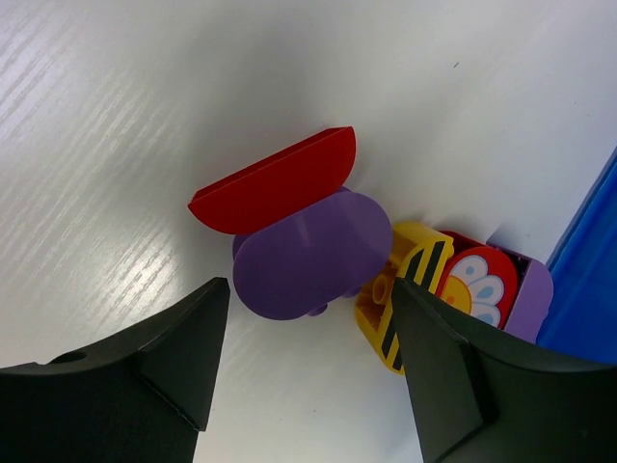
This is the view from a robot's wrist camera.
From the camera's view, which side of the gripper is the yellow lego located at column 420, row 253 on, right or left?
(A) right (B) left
(A)
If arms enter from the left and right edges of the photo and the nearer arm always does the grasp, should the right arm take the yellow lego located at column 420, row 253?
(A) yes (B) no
(A)
